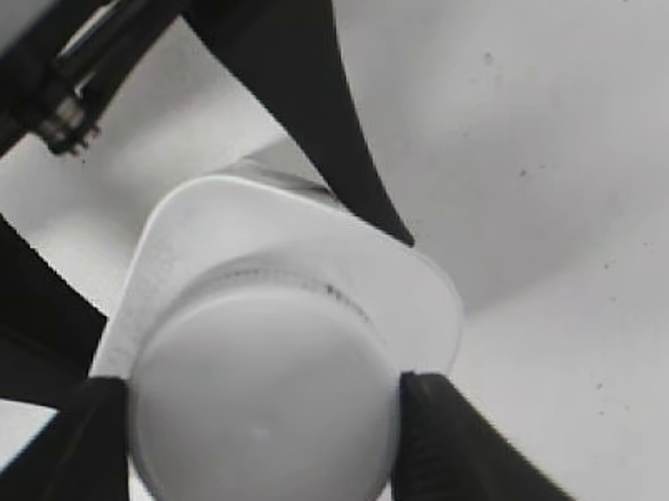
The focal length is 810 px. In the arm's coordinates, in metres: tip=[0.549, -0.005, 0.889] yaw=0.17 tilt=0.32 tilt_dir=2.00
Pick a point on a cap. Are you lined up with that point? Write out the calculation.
Cap: pixel (260, 428)
Spot straight below the gripper: (265, 437)
Gap right in the image ≈ 0.000 m
Gap up in the image ≈ 0.003 m
Image right, in the arm's axes = (cos(yaw), sin(yaw)) = (cos(0.17), sin(0.17)) = (0.986, 0.169)
Image up, in the arm's axes = (-sin(yaw), cos(yaw)) = (-0.169, 0.986)
Move = gap right × image right + gap up × image up = 0.000 × (0.986, 0.169) + 0.003 × (-0.169, 0.986) = (-0.001, 0.003) m
Goal = tip + move = (0.549, -0.005) + (-0.001, 0.003) = (0.548, -0.002) m
Distance to move = √((-0.001)² + 0.003²) = 0.003 m
Lined up (within 0.02 m)? 0.003 < 0.02, so yes
